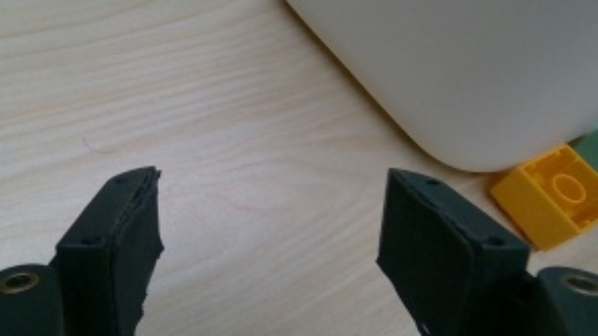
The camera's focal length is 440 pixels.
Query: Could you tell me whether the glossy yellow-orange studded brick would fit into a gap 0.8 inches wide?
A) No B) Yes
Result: A
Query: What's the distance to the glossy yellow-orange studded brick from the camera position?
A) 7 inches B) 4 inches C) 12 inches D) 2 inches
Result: A
